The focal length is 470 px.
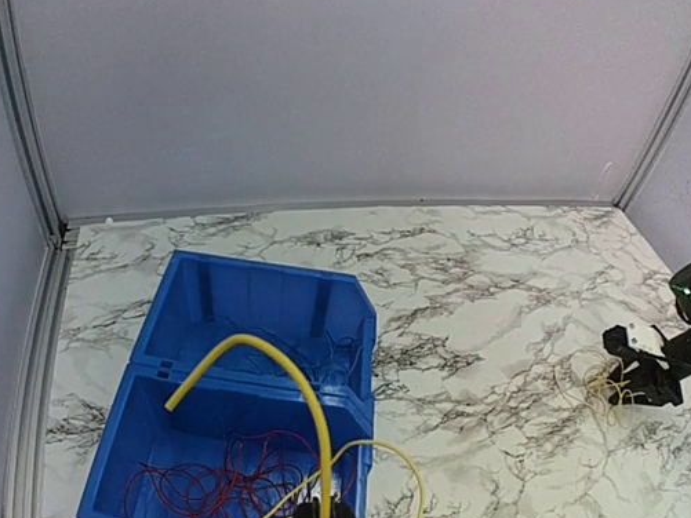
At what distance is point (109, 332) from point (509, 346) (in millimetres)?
531

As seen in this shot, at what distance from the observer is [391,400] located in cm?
52.8

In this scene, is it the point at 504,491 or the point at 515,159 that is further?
the point at 515,159

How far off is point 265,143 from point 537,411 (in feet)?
1.76

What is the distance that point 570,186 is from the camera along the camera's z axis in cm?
91.8

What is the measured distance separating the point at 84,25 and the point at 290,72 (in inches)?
11.32

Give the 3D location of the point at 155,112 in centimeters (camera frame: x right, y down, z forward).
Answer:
(-26.4, -20.9, 59.4)

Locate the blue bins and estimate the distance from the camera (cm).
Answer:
[264, 281], 50.8 cm

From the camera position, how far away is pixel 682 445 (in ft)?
1.71

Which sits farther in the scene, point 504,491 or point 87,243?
point 87,243

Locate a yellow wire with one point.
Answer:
(287,369)

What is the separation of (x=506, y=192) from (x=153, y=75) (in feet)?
2.21

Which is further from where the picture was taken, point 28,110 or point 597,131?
point 597,131

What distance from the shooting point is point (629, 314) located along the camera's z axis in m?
0.70

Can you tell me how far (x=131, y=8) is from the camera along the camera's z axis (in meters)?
0.48

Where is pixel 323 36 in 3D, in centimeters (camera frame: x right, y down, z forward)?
(-2.7, -30.3, 58.5)

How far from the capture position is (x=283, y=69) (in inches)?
23.84

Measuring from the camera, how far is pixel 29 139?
0.54 m

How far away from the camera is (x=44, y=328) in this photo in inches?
21.02
